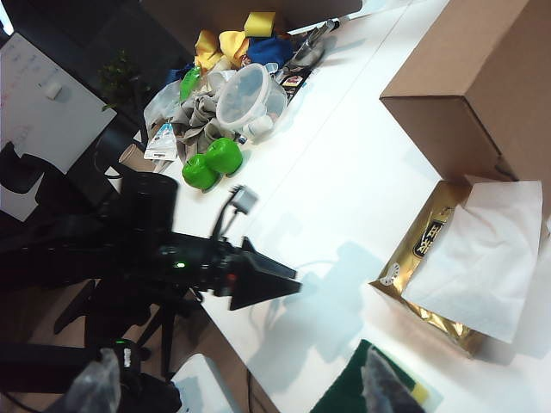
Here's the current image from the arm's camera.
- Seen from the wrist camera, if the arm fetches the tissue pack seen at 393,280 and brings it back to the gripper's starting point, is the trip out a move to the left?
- no
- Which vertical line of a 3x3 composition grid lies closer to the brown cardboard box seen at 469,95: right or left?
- right
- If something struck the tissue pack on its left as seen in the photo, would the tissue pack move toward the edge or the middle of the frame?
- the edge
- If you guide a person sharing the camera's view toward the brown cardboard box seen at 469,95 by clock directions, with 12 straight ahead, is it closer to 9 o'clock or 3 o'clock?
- 3 o'clock
